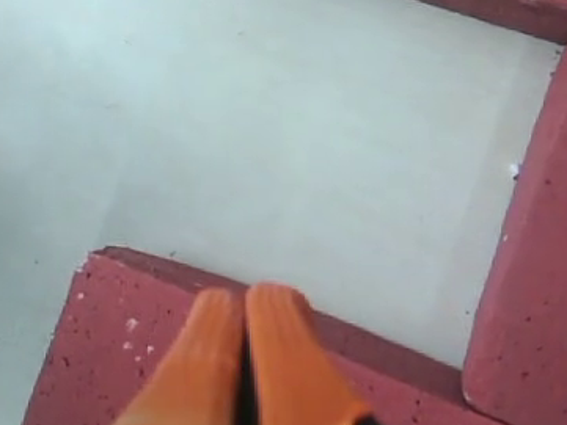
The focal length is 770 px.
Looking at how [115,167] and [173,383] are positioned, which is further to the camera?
[115,167]

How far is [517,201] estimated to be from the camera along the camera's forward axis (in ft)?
0.835

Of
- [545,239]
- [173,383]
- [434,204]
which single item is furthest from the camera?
[434,204]

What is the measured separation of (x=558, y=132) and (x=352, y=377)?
0.097 meters

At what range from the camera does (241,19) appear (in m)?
0.291

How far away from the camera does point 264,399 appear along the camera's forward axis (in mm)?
88

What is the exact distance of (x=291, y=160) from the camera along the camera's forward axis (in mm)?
290

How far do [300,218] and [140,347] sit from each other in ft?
0.248

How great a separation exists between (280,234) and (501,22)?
0.110 metres

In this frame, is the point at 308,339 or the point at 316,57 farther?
the point at 316,57

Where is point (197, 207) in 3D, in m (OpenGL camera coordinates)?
(-0.033, 0.002, -0.296)

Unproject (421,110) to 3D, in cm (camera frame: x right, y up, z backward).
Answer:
(5.0, 3.7, -28.1)

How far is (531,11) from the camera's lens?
24.3 cm

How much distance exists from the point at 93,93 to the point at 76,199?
1.68 inches

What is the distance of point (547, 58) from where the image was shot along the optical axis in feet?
0.902

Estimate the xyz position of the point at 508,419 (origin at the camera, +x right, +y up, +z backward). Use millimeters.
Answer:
(67, -61, -242)

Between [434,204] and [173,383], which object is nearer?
[173,383]

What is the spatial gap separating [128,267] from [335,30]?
11.5 centimetres

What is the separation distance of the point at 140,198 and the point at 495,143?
0.134 meters

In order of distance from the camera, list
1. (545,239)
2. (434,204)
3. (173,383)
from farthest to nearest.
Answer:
1. (434,204)
2. (545,239)
3. (173,383)

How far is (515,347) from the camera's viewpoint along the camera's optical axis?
0.240 metres

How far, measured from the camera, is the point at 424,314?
0.284 metres

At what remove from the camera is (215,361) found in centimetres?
9.3
